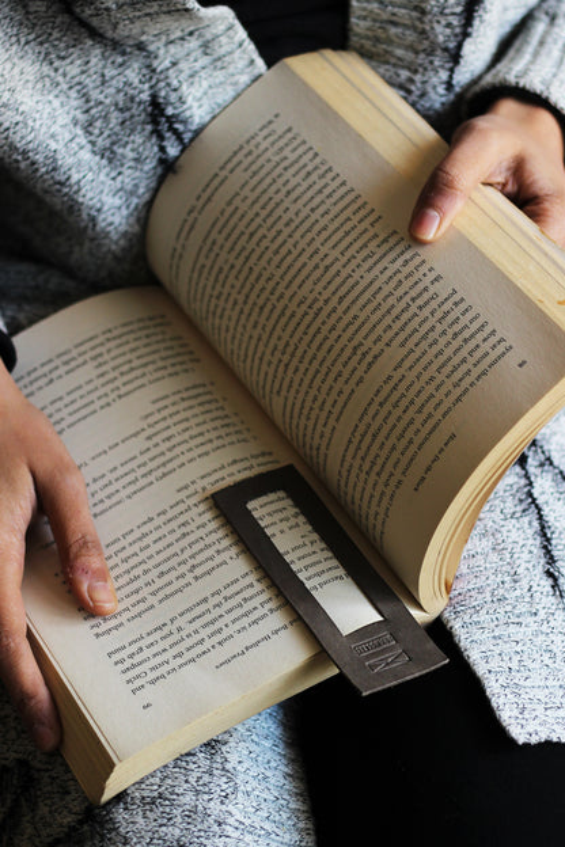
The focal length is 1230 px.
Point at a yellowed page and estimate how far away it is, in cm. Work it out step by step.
Location: (159, 524)
Opposite edges: (118, 292), (192, 720)
Size in the image = sqrt((192 - 118)^2 + (720 - 292)^2) = 434 px
Actual size ≈ 18.5 cm
Distance from the camera = focal length * actual size / size in the image = 1230 * 18.5 / 434 = 52.4 cm
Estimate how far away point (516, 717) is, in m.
0.495
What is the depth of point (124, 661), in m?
0.484
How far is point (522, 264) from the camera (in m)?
0.490
